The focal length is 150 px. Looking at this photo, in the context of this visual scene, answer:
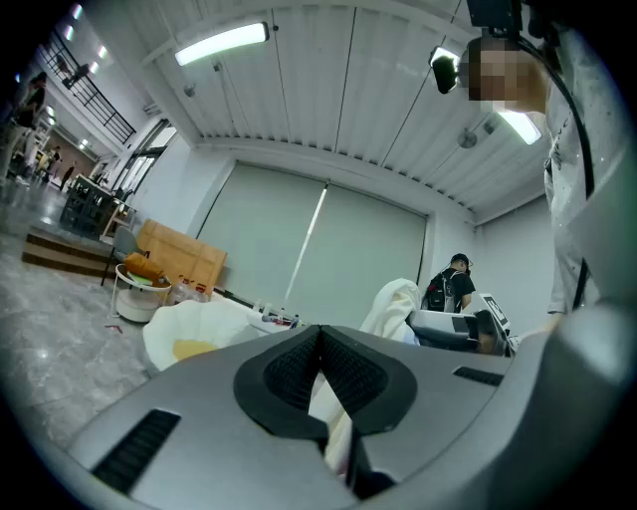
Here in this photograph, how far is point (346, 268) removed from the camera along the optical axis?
214.9 cm

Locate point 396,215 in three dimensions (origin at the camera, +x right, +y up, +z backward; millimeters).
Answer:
(1327, 613, -2354)

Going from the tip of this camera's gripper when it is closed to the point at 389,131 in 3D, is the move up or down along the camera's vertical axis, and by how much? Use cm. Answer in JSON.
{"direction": "up", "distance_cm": 160.8}

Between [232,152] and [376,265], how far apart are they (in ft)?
10.849

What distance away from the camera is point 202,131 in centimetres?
216.7

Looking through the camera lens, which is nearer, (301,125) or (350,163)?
(301,125)

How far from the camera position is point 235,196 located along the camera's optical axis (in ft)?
7.764

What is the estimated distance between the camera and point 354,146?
1977 mm

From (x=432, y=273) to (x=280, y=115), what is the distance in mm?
3244

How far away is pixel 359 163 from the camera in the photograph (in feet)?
7.134

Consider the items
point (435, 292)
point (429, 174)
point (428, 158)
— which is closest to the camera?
point (435, 292)

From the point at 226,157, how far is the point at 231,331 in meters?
2.893

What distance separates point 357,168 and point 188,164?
334.2 cm

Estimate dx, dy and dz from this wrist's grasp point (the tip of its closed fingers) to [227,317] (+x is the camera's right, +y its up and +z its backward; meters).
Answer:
(-0.859, -0.561, -1.101)

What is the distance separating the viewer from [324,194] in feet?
7.847

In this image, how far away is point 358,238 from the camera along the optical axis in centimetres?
224.7

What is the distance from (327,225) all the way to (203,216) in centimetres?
216.2

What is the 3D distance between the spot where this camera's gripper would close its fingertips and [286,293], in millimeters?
2068

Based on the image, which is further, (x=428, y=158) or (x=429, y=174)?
(x=429, y=174)

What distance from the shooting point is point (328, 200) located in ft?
7.774

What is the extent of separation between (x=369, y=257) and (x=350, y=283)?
488 millimetres

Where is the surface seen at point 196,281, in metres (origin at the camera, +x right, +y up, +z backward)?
(-1.682, -0.412, -1.717)

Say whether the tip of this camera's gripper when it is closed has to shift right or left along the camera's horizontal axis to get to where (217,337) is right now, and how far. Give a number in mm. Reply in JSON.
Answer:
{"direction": "left", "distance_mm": 898}

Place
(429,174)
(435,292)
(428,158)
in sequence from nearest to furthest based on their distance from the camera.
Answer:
1. (435,292)
2. (428,158)
3. (429,174)

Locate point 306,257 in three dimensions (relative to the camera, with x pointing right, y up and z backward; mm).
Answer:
(-184, -86, -2166)

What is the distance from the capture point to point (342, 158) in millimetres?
2187

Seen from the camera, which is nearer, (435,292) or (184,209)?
(435,292)
